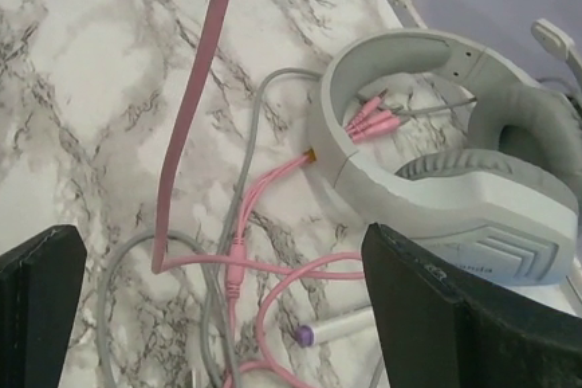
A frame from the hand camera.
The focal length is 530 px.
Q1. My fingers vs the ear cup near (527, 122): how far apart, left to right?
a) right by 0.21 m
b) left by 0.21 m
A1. a

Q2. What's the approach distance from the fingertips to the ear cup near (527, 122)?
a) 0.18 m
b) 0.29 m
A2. a

